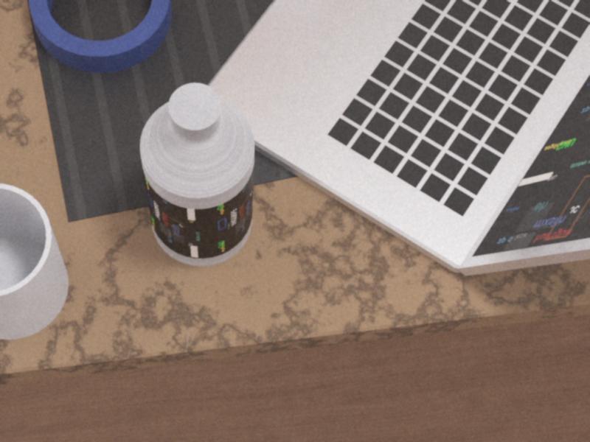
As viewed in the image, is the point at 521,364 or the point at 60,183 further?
the point at 521,364

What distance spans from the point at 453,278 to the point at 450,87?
14.1 cm

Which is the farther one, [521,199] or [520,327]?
[520,327]

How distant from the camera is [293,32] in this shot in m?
0.929

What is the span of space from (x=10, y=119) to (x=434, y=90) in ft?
0.993

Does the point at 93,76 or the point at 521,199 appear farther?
the point at 93,76

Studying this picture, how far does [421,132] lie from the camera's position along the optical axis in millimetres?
903

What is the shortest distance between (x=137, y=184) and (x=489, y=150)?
0.248 metres

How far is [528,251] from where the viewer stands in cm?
79.6

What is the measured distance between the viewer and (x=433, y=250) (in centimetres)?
87.0

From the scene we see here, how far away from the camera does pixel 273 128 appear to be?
899 mm

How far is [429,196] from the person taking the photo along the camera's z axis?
2.901 ft

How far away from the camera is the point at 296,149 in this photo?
894 millimetres

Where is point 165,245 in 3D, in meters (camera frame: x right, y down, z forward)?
(-0.087, 0.017, 0.861)

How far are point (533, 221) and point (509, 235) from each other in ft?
0.069

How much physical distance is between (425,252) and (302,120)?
12.8 cm

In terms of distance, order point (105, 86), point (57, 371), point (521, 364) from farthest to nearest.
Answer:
point (521, 364) → point (105, 86) → point (57, 371)

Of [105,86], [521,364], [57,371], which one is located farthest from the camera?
[521,364]

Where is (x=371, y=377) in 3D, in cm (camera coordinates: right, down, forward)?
(9.6, 19.8, 161.5)

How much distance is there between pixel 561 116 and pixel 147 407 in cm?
83.6

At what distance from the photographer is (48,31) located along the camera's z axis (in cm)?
90.7

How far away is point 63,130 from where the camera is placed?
2.969ft

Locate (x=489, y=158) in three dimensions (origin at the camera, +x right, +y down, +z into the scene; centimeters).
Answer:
(13.6, -4.4, 89.7)
